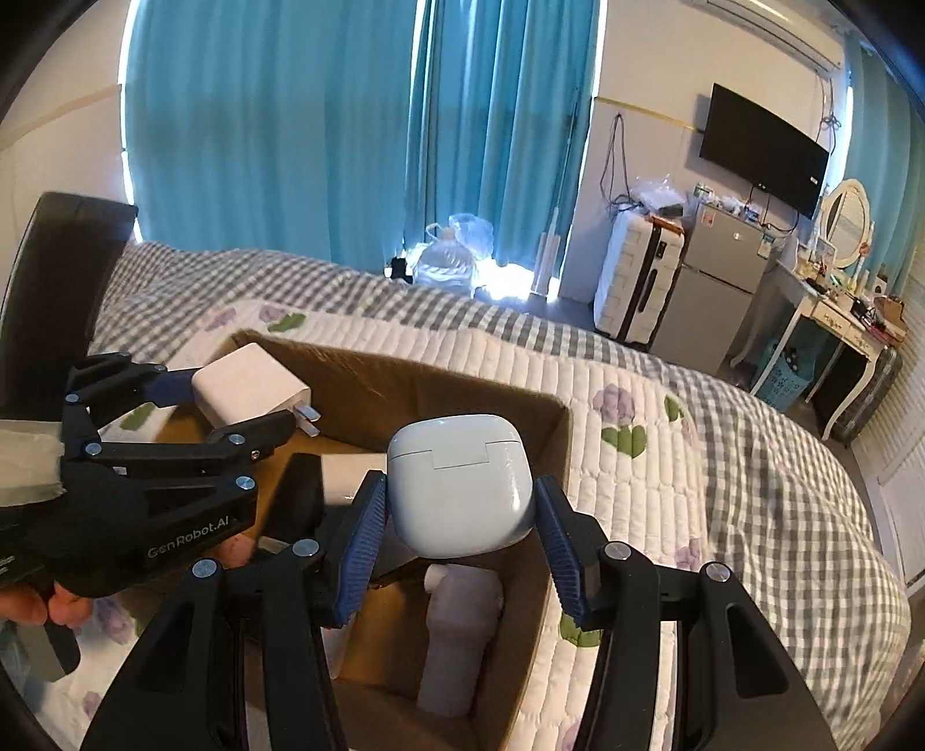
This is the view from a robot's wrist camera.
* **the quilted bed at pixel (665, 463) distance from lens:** 10.7 inches.
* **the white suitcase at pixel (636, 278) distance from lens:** 53.1 inches.
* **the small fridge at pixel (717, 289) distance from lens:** 48.7 inches.
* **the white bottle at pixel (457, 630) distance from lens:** 6.6 inches.
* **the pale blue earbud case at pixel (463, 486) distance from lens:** 4.2 inches.
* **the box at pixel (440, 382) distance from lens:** 7.6 inches.
